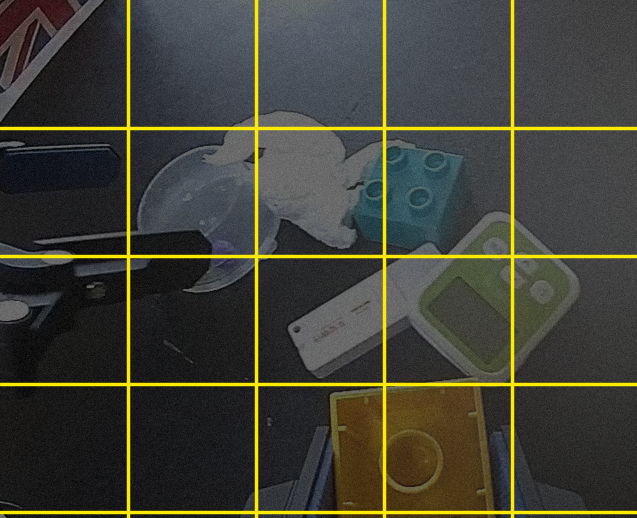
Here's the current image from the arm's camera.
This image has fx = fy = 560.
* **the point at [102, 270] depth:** 0.139 metres
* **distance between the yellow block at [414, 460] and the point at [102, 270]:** 0.090 metres
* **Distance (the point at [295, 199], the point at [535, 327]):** 0.094 metres
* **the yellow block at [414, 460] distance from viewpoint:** 0.107 metres
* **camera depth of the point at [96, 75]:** 0.350 metres
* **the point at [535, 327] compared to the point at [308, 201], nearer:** the point at [535, 327]
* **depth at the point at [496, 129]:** 0.213 metres
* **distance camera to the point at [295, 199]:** 0.201 metres
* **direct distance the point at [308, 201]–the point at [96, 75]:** 0.237 metres
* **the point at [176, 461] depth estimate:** 0.189 metres
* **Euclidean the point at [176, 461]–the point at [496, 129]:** 0.176 metres
